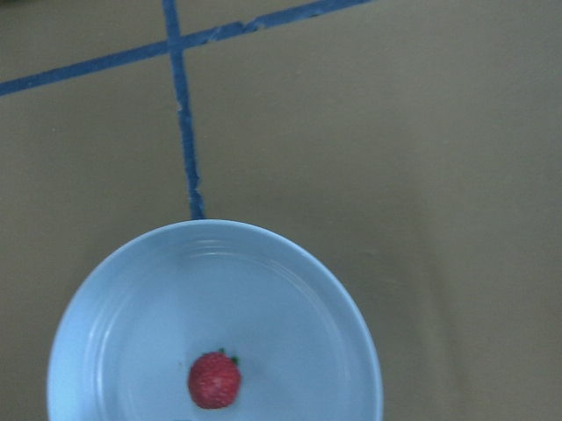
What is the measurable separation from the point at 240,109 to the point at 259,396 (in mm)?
185

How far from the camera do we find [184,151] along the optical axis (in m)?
0.277

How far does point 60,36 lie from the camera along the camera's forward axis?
0.298 meters

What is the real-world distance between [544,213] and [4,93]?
0.378 m

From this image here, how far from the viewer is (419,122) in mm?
255

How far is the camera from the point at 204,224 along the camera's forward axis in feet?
0.796

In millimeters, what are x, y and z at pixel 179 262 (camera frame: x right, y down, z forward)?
(-66, 34, 260)

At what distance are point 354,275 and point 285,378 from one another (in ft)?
0.247

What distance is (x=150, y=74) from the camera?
28.5cm

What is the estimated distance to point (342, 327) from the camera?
23.6cm

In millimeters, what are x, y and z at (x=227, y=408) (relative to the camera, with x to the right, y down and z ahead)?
(-34, 124, 253)

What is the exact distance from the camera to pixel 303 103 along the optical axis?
267mm

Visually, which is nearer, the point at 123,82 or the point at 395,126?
the point at 395,126

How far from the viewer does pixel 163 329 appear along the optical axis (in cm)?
26.2

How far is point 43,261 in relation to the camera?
0.938 feet

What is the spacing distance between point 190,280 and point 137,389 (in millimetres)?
78

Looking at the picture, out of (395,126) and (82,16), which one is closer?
(395,126)

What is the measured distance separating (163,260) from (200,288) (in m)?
0.030

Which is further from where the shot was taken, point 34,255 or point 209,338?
point 34,255

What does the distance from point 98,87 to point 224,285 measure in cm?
16.9

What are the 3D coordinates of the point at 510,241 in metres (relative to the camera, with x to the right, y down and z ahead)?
(0.136, 0.019, 0.241)
